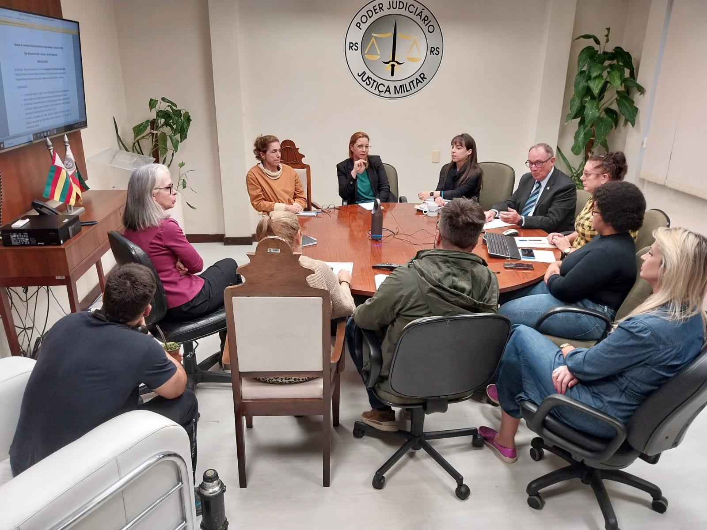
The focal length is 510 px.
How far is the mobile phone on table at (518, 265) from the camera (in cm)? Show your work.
Opposite edges: (503, 265), (533, 267)
Actual span ≈ 16.7 cm
Apparent span = √((533 - 503)² + (267 - 265)²) = 30 px
Distance = focal length · actual span / apparent span = 510 · 16.7 / 30 = 283.9 cm
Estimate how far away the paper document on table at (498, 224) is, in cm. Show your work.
Opposite edges: (483, 229), (511, 224)
Actual span ≈ 20.0 cm
Apparent span = √((511 - 483)² + (229 - 224)²) = 28 px
Distance = focal length · actual span / apparent span = 510 · 20.0 / 28 = 364.3 cm
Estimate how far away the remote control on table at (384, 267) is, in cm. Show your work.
Opposite edges: (371, 266), (401, 266)
Actual span ≈ 16.1 cm
Apparent span = 401 - 371 = 30 px
Distance = focal length · actual span / apparent span = 510 · 16.1 / 30 = 273.7 cm
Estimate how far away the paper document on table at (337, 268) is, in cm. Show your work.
Opposite edges: (325, 263), (353, 264)
Actual span ≈ 15.0 cm
Apparent span = √((353 - 325)² + (264 - 263)²) = 28 px
Distance = focal length · actual span / apparent span = 510 · 15.0 / 28 = 273.2 cm
